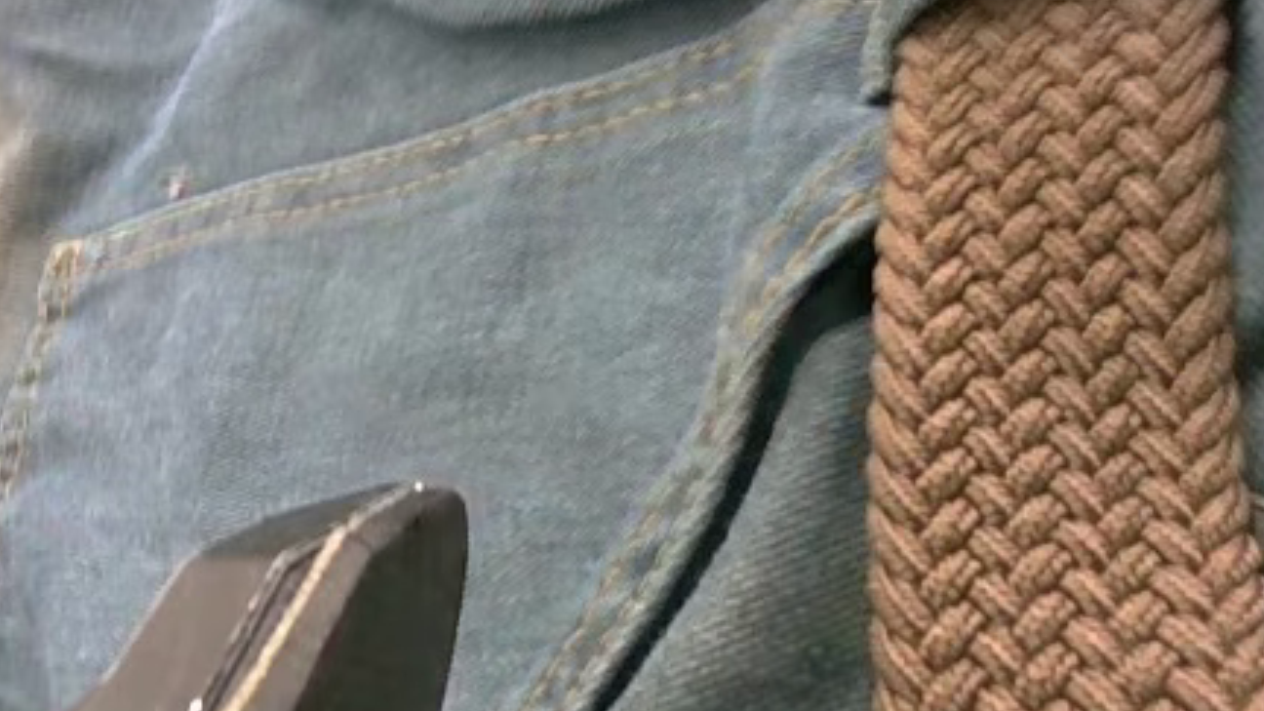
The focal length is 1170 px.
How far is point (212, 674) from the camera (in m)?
0.067
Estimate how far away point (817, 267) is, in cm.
12.2
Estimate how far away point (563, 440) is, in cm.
15.7
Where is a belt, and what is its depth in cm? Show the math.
Location: (1084, 566)
Opposite edges: (873, 624), (1262, 557)
Span in pixels = √((1262 - 873)² + (624 - 557)²) = 395 px
True span ≈ 3.0 cm
Distance = focal length · true span / span in pixels = 1170 · 3.0 / 395 = 8.9 cm
